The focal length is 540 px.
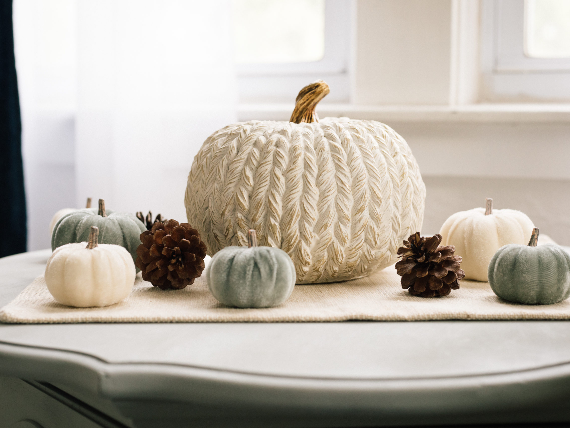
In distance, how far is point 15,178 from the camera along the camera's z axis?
61.0 inches

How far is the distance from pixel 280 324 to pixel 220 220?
0.65 ft

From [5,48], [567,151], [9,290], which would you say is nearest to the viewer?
[9,290]

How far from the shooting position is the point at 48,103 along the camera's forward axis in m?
1.64

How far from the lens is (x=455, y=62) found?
1.32 meters

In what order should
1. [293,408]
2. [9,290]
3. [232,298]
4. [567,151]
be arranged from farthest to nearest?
[567,151] > [9,290] > [232,298] > [293,408]

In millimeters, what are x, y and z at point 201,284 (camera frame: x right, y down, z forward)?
(-112, 96, 737)

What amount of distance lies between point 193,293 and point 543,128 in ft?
3.28

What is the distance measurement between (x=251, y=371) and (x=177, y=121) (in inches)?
43.0

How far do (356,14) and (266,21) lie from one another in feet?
1.32

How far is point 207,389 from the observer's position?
42 cm

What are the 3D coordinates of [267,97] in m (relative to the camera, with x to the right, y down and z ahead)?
(-0.05, -0.35, 1.63)

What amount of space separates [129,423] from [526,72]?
4.46 ft

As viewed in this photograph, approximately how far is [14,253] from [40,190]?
0.20m

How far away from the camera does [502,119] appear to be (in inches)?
50.8

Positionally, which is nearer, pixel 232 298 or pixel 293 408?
pixel 293 408

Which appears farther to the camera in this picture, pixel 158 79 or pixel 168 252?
pixel 158 79

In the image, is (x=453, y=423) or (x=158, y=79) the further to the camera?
(x=158, y=79)

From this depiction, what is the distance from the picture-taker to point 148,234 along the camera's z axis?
69cm

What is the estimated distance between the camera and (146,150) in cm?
145

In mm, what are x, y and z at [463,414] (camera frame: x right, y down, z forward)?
(140, 157, 425)

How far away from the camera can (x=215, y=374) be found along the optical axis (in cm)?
43

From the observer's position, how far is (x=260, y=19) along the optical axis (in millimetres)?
1660
